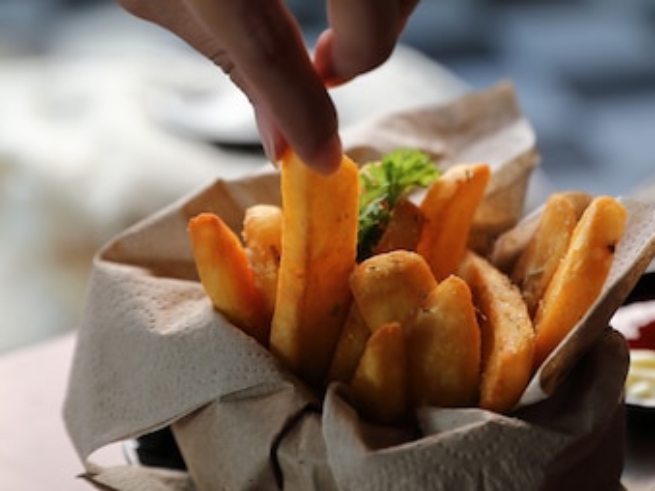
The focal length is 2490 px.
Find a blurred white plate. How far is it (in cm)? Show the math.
Pixel: (350, 99)
Edges: (153, 115), (462, 84)
Size in the image = √((462 - 153)² + (115 - 84)²) = 311 px
Physical size ≈ 16.4 cm
Depth = focal length × physical size / size in the image = 2490 × 16.4 / 311 = 131.3 cm
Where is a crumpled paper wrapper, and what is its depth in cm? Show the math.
Pixel: (321, 449)
Edges: (66, 403), (623, 432)
Size in the image = √((623 - 66)² + (432 - 403)²) = 558 px
Physical size ≈ 16.2 cm
Depth = focal length × physical size / size in the image = 2490 × 16.2 / 558 = 72.3 cm
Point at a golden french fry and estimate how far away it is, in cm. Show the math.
Pixel: (313, 263)
Edges: (304, 377), (344, 155)
Size in the image = √((344 - 304)² + (377 - 155)²) = 226 px
Physical size ≈ 6.6 cm
Depth = focal length × physical size / size in the image = 2490 × 6.6 / 226 = 72.7 cm
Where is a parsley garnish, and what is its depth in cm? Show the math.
Pixel: (389, 192)
Edges: (358, 258), (414, 149)
Size in the image = √((414 - 358)² + (258 - 149)²) = 123 px
Physical size ≈ 3.8 cm
Depth = focal length × physical size / size in the image = 2490 × 3.8 / 123 = 76.9 cm
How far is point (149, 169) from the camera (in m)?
1.236
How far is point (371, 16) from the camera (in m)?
0.692
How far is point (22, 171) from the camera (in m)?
1.259
